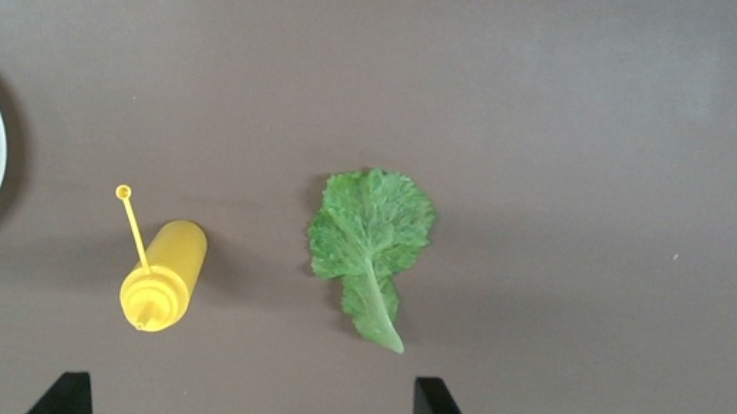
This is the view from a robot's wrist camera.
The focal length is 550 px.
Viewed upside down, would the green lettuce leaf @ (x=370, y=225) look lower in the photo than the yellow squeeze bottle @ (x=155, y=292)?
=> yes
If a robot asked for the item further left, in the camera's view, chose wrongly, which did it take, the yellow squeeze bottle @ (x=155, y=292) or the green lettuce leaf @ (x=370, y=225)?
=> the green lettuce leaf
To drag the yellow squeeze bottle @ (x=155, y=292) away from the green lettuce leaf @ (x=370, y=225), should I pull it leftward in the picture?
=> yes
